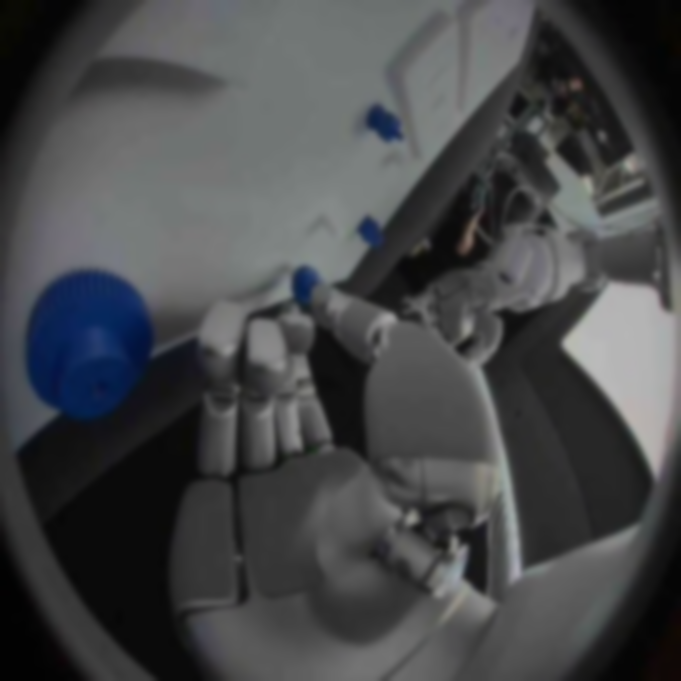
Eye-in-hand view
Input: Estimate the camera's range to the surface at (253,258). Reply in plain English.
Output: Looks like 10.5 centimetres.
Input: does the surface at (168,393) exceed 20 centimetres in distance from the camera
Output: no
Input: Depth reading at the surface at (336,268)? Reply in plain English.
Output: I'd estimate 22.7 centimetres.
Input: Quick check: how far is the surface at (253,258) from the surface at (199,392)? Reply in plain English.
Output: Just about 14.9 centimetres.
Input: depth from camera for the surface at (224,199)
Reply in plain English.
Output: Roughly 6.3 centimetres.
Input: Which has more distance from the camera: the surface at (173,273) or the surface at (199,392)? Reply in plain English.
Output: The surface at (199,392) is more distant.
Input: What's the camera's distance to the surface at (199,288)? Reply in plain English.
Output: About 8.5 centimetres from the camera.
